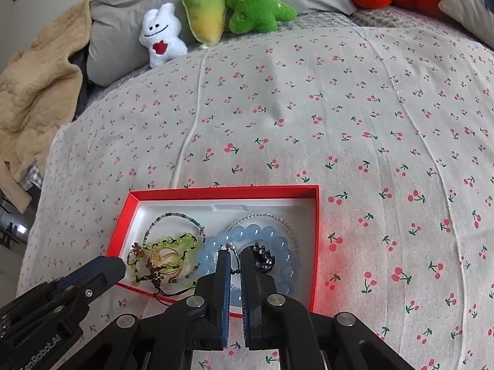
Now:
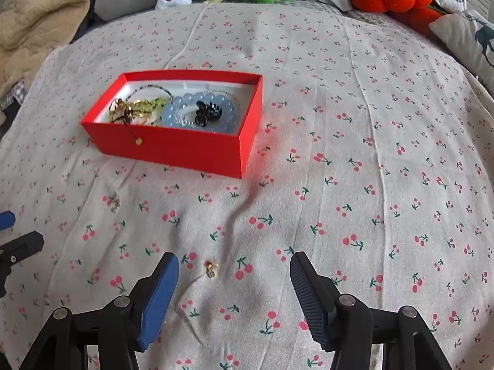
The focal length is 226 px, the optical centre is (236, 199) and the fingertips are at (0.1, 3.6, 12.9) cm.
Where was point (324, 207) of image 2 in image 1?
[405, 341]
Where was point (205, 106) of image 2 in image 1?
[252, 258]
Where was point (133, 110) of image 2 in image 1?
[158, 266]
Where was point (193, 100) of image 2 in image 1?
[232, 240]
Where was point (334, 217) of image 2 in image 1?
[414, 348]
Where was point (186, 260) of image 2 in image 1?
out of view
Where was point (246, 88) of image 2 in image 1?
[298, 205]
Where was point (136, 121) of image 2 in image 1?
[167, 279]
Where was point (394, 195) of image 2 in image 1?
[474, 292]
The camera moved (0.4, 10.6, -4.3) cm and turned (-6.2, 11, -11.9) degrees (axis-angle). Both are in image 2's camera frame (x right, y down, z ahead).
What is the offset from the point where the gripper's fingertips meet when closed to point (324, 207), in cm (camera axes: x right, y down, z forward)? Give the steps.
Match in image 1: (405, 341)
Lens distortion: too large to triangulate
Estimated depth ≈ 18.1 cm
Right of the camera ≈ 7.5 cm
Down from the camera ≈ 0.7 cm
Offset = (right, down, depth) - fingertips = (7.5, 0.7, 18.1) - (0.1, 3.6, 12.9) = (7.4, -2.9, 5.2) cm
Between the fingers? no
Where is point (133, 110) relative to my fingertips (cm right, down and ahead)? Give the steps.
Match in image 1: (158, 266)
Lens distortion: too large to triangulate
Estimated depth ≈ 19.3 cm
Right of the camera ≈ -10.2 cm
Down from the camera ≈ -8.8 cm
Offset = (right, down, depth) - fingertips = (-10.2, -8.8, 19.3) - (0.1, 3.6, 12.9) = (-10.3, -12.4, 6.4) cm
Between the fingers? no
